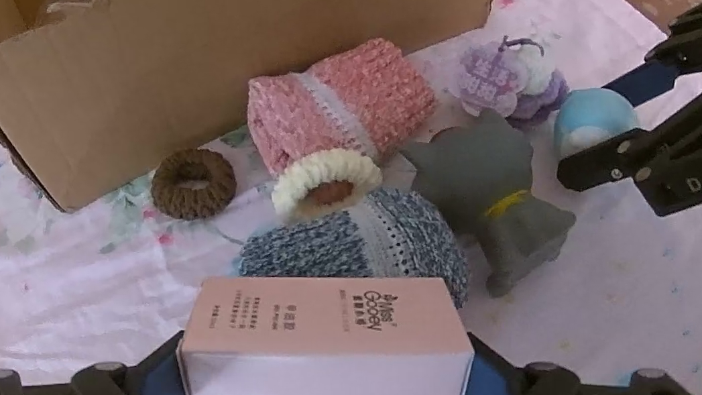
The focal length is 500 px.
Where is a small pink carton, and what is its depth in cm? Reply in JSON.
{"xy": [289, 353], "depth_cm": 12.8}
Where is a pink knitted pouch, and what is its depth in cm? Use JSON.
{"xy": [364, 98], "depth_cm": 22.3}
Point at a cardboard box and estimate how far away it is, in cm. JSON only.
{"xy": [88, 98], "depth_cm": 19.1}
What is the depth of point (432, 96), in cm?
23.6
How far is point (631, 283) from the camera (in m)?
0.20
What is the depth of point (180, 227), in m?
0.23
